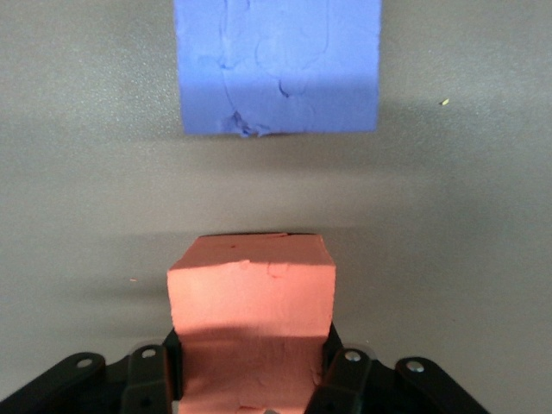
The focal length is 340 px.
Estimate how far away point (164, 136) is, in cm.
16.1
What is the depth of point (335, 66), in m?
0.101
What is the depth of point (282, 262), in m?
0.117
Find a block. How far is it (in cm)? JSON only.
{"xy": [252, 295], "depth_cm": 11.7}
